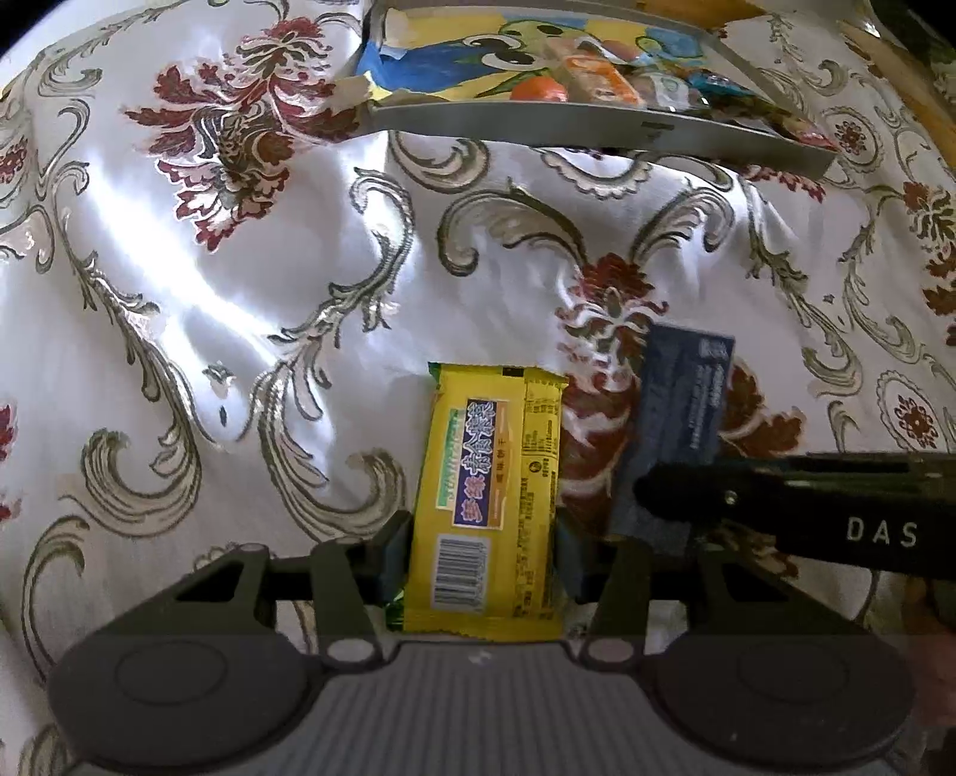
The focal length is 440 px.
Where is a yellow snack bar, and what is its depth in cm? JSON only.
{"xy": [479, 569], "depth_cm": 12.9}
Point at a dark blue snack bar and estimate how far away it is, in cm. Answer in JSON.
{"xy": [685, 370], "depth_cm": 17.7}
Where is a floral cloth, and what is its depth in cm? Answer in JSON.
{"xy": [233, 284], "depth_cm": 17.2}
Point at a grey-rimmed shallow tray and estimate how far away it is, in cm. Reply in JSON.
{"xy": [545, 125], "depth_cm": 20.6}
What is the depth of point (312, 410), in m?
0.175
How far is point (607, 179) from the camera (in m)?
0.175
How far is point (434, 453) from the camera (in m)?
0.153
